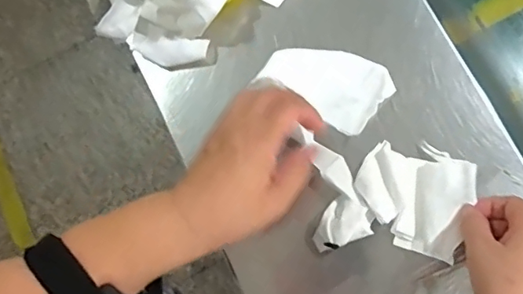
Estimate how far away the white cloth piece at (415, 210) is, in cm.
43.1
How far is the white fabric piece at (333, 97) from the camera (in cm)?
44.5
